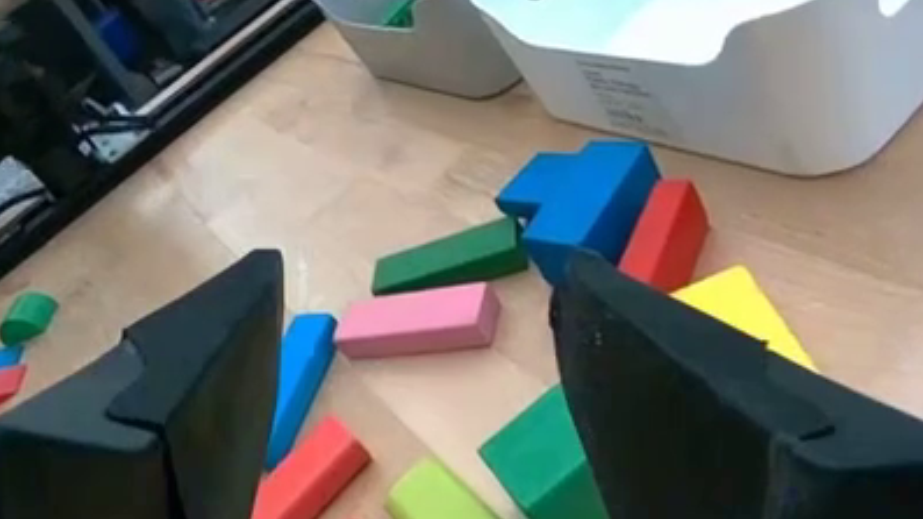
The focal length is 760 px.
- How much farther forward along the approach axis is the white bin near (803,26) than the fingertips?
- Approximately 15.2 cm.
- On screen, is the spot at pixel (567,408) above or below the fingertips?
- Below.
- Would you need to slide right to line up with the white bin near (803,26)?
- Yes.
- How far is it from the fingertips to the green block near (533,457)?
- Approximately 15.1 cm.
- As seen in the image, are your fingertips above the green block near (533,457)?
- Yes.
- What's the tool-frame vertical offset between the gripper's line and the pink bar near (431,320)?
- 12.8 cm down.
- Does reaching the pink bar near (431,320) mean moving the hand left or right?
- Right.
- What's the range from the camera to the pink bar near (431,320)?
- Approximately 32.5 cm.
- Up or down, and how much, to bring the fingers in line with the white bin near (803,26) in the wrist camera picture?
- 0.6 cm up.
